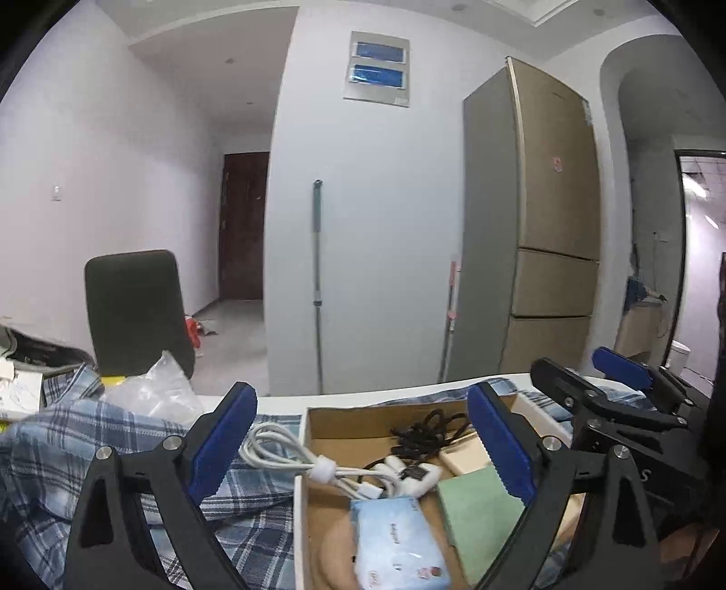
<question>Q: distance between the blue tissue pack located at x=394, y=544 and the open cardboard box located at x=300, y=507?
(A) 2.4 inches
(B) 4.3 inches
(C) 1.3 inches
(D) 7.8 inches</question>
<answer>(A)</answer>
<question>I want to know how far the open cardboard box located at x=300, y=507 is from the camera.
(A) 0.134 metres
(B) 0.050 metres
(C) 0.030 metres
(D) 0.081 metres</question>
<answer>(A)</answer>
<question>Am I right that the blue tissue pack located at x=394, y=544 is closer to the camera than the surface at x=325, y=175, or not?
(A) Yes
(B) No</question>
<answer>(A)</answer>
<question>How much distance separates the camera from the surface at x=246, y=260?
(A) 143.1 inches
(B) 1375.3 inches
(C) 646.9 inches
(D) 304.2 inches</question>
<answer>(A)</answer>
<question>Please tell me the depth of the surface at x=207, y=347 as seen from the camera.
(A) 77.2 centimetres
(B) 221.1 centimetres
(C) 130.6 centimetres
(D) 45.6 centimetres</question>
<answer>(B)</answer>
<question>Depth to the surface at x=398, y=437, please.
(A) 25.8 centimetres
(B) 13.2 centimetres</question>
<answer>(A)</answer>
